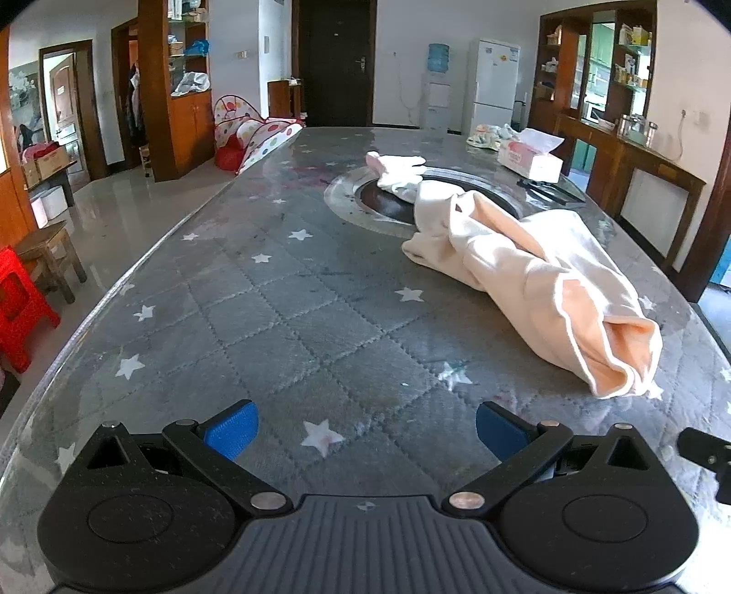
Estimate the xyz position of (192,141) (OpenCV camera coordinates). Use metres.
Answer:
(-1.759, -1.800, 2.720)

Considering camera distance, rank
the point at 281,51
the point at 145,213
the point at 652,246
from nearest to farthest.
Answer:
1. the point at 652,246
2. the point at 145,213
3. the point at 281,51

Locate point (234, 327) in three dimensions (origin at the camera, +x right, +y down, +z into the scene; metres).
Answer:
(-0.102, 0.005, 0.245)

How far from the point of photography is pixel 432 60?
315.0 cm

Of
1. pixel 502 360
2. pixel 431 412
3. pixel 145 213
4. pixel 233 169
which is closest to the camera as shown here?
pixel 431 412

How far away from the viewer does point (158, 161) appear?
252.5cm

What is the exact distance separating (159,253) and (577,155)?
14.097ft

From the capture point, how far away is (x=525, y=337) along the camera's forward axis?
23.4cm

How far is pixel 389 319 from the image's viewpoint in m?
0.26

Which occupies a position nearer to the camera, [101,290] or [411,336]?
[411,336]

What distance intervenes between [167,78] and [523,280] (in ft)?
11.10

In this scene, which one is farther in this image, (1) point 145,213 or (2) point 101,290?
(1) point 145,213

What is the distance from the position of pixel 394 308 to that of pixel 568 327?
0.436 feet

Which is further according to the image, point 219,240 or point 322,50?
point 322,50

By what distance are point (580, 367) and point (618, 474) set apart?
15.9 cm

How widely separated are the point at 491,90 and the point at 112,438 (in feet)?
13.84

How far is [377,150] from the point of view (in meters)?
0.67

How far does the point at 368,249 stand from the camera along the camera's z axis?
0.34m

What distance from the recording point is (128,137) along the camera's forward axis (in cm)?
288.8

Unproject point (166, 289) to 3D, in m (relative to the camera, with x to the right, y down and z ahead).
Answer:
(-0.191, -0.030, 0.281)

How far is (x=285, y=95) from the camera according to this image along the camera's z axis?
3152 millimetres

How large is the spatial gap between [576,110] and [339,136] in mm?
3769

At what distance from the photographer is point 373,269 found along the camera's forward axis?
308 millimetres
